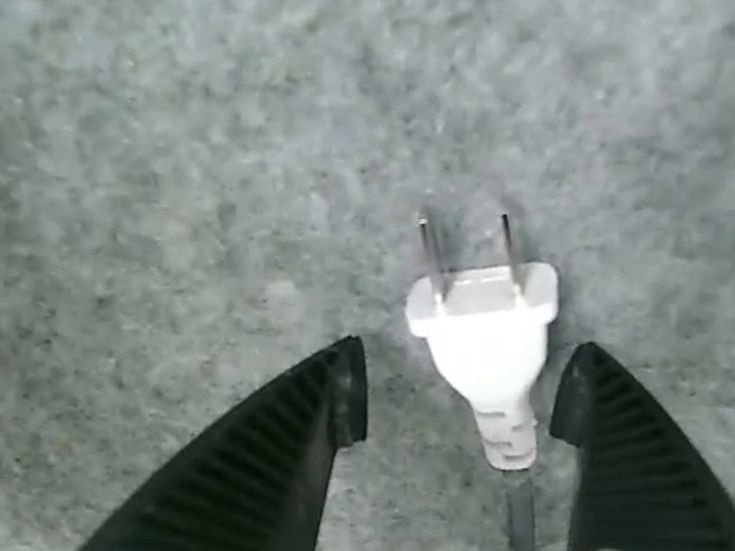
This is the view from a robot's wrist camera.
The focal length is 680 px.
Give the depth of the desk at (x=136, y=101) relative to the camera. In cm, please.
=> 11.1 cm
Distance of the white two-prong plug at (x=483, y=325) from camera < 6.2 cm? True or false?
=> false
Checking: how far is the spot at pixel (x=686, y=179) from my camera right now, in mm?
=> 114 mm
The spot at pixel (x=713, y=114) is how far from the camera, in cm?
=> 10.8 cm
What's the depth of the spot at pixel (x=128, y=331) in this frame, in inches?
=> 5.2 in
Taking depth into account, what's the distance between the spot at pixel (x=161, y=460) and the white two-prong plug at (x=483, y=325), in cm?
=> 7.7 cm
